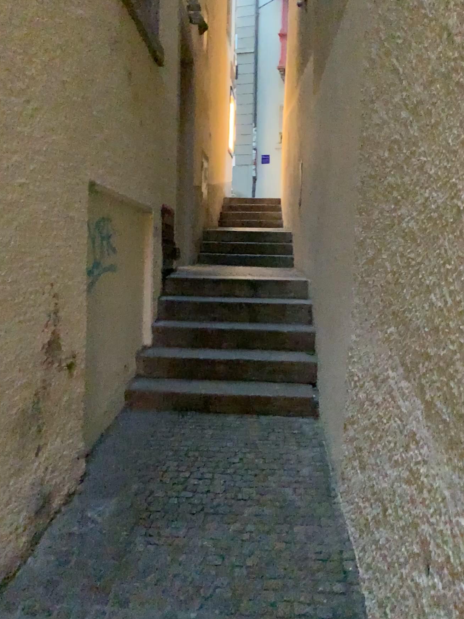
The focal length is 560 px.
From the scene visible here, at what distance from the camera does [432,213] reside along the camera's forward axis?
1344mm

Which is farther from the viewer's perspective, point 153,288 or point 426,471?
point 153,288

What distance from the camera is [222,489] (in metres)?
2.78

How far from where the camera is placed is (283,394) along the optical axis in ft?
12.7

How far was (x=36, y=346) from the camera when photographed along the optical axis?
2.27m

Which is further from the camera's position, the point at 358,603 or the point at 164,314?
the point at 164,314

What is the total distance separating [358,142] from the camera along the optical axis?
2.48 meters

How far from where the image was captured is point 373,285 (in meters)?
2.07

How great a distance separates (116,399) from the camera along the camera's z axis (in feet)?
13.0

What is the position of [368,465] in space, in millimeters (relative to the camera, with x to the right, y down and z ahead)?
(477, 547, 1983)

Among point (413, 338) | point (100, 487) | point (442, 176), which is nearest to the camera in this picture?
point (442, 176)

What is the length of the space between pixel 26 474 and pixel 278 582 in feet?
3.43

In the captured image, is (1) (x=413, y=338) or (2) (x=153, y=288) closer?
(1) (x=413, y=338)

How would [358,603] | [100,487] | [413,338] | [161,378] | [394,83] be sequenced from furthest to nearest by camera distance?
[161,378]
[100,487]
[358,603]
[394,83]
[413,338]

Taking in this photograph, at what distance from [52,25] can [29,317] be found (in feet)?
3.81

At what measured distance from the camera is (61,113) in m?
2.37

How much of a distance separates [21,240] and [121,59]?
182 cm

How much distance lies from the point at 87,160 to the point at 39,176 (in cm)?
66

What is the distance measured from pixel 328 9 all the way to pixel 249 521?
10.5 ft

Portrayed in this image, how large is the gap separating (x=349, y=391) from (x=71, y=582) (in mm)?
1309

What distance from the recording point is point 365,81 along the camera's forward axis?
232cm

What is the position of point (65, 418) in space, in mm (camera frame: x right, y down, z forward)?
(-787, 515, 2698)

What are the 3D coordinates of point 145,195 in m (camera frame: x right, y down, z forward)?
(-0.66, -0.87, 4.28)
